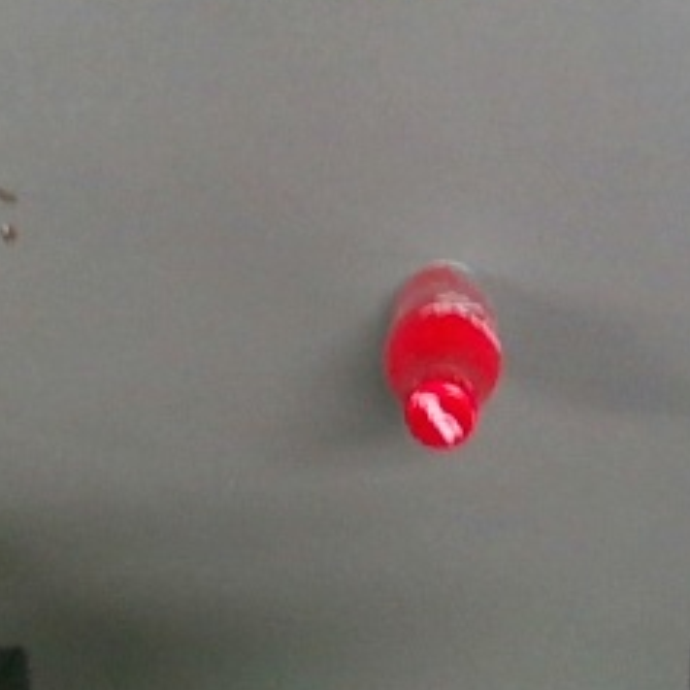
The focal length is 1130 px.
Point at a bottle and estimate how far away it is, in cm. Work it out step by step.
Location: (441, 342)
Edges: (385, 341), (498, 369)
Apparent size = sqrt((498 - 385)^2 + (369 - 341)^2) = 116 px
Real size: about 5.1 cm
Distance = focal length * real size / apparent size = 1130 * 5.1 / 116 = 49.7 cm
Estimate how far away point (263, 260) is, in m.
0.60
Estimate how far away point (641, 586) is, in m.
0.64
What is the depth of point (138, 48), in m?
0.58
